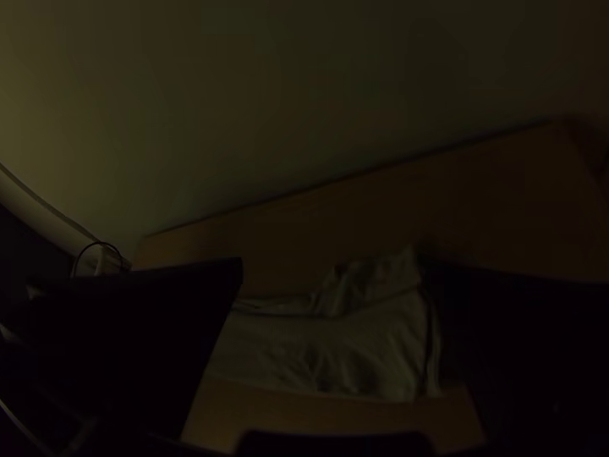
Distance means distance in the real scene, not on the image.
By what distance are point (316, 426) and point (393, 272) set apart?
0.27 m

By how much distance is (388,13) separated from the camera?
0.29m

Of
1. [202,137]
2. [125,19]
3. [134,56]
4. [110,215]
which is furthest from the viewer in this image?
[110,215]

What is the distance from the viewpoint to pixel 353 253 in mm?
471

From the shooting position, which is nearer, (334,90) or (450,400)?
(450,400)

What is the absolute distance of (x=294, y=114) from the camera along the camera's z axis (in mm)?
456

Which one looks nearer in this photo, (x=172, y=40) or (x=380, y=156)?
(x=172, y=40)

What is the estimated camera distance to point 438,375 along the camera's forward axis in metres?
0.30

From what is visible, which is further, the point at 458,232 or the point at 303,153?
the point at 303,153

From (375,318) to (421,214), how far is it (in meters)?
0.18

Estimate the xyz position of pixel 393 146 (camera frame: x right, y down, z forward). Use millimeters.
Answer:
(163, -148, 500)

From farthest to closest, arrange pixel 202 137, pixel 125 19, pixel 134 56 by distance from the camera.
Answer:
pixel 202 137 → pixel 134 56 → pixel 125 19

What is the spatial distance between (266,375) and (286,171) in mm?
390

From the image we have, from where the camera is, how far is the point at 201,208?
726 mm

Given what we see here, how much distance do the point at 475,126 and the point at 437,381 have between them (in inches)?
16.75

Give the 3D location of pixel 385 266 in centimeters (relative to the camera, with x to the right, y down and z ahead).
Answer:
(12.2, 5.9, 43.1)

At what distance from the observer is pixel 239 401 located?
1.454 ft

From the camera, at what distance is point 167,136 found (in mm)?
510

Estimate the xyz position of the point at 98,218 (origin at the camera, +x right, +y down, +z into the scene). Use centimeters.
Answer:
(-72.7, -0.9, 83.6)

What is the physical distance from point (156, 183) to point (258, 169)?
10.96 inches

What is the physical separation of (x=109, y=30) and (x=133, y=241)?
0.82 metres

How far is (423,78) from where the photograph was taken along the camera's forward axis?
1.216ft

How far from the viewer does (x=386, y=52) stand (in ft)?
1.13
